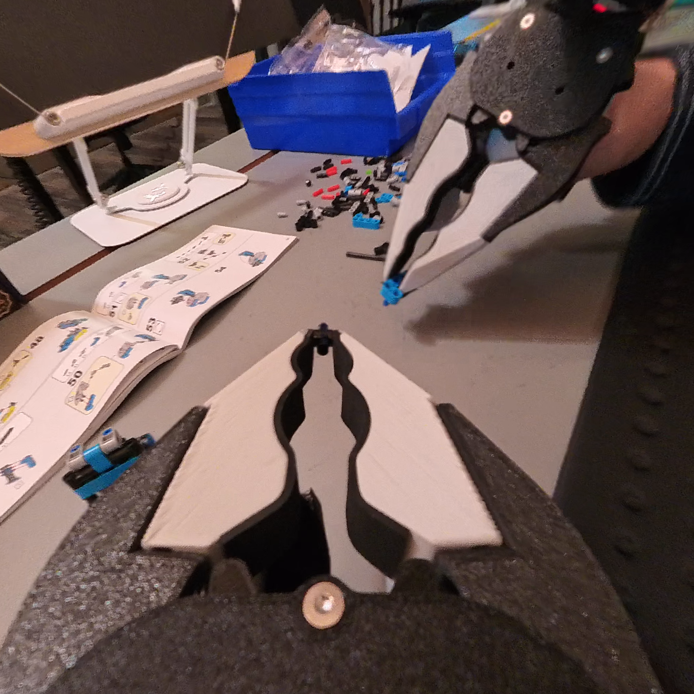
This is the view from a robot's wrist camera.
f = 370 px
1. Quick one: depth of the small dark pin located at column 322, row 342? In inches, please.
5.4
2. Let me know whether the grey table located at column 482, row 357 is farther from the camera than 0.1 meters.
yes
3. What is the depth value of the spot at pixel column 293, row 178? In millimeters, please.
531
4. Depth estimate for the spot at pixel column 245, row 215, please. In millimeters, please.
464
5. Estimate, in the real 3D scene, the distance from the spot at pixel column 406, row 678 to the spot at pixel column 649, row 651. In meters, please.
0.145
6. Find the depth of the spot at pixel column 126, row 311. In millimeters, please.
325
